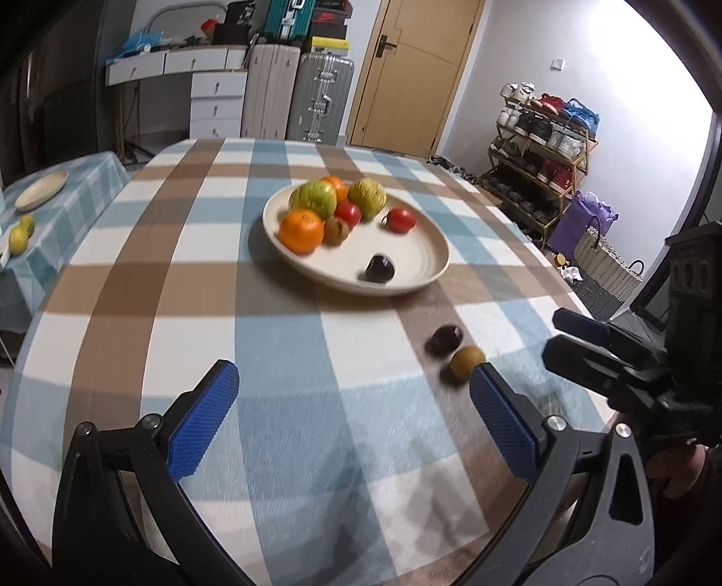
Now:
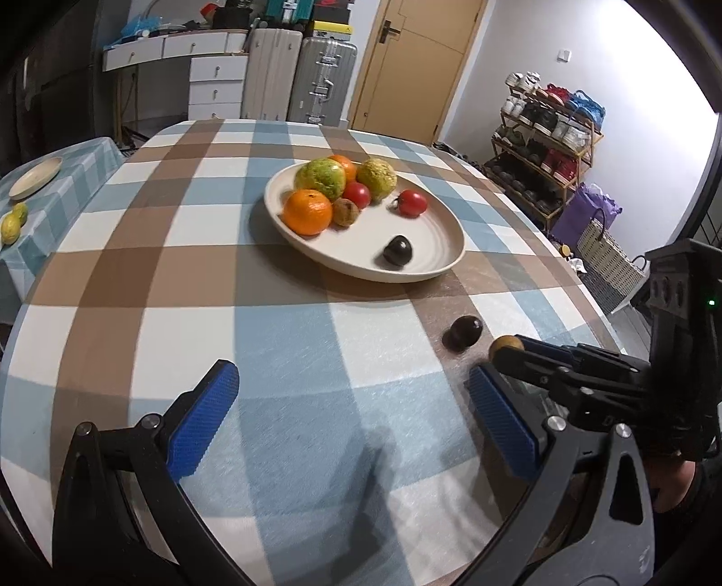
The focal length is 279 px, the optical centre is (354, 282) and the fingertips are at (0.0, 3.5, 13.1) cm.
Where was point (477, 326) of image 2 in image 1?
[457, 335]
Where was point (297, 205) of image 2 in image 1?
[291, 225]
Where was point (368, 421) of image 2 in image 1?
[354, 418]
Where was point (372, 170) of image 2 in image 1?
[362, 190]
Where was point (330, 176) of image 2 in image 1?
[322, 197]
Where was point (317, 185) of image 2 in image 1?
[310, 206]
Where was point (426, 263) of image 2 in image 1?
[412, 276]
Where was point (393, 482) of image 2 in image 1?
[378, 473]
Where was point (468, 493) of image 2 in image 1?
[450, 487]
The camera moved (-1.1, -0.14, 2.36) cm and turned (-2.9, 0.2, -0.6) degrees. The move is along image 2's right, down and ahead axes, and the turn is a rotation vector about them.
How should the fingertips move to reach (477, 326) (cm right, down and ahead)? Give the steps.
Match in image 1: (457, 335)
Lens distortion: too large to triangulate
Depth ~ 21.3 cm
Right of the camera ~ 10.3 cm
Down from the camera ~ 3.7 cm
Offset = (right, down, depth) - fingertips = (10.3, 3.7, 21.3) - (0.0, 3.5, 13.1) = (10.3, 0.2, 8.2) cm
Would the fingertips close on that exact spot? no
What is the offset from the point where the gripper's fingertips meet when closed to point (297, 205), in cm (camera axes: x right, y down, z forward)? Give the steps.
Match in image 1: (291, 225)
Lens distortion: small
Without the rotation = (291, 225) rotated by (2.9, -0.2, 0.6) degrees = (290, 209)
Parallax in x = 290 - 297 = -7 px, too small to triangulate
Depth ~ 24.6 cm
Right of the camera ~ -5.2 cm
Down from the camera ~ -7.2 cm
Offset = (right, down, depth) - fingertips = (-5.2, -7.2, 24.6) - (0.0, 3.5, 13.1) = (-5.2, -10.7, 11.5) cm
Would the fingertips close on that exact spot? no
